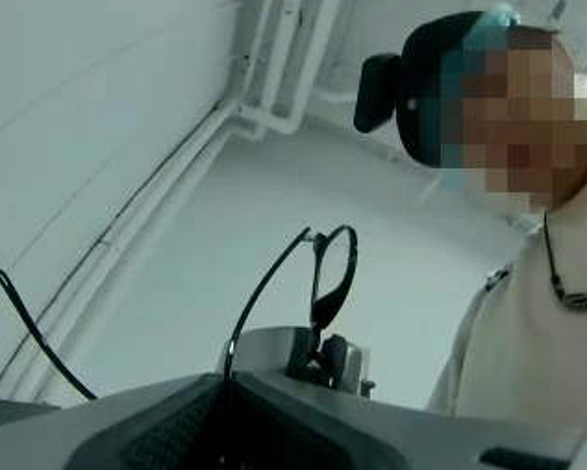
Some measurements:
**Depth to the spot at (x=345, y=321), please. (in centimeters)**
125 cm

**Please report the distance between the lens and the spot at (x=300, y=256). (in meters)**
1.34 m

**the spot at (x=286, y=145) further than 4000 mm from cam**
nope

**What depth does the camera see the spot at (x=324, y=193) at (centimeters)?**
163 cm

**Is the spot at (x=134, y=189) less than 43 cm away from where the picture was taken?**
nope

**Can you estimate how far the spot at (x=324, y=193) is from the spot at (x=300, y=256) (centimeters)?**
47 cm

